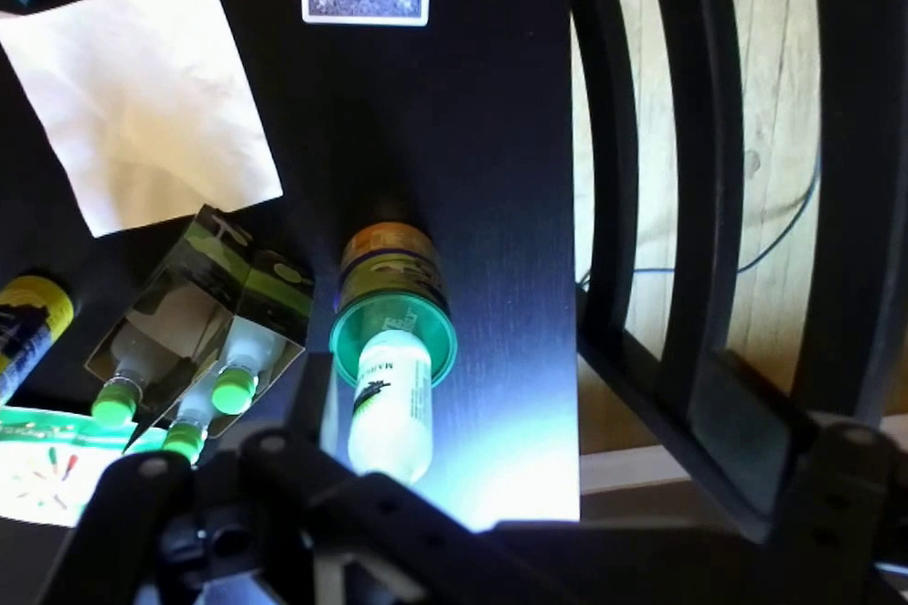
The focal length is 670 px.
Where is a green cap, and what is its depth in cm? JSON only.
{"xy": [231, 397], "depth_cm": 42.6}
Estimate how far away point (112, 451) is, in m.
0.643
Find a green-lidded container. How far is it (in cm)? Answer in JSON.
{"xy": [390, 278], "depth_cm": 45.4}
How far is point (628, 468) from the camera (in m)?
1.600
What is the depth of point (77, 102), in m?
0.492
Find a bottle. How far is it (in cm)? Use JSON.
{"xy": [390, 438], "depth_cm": 36.3}
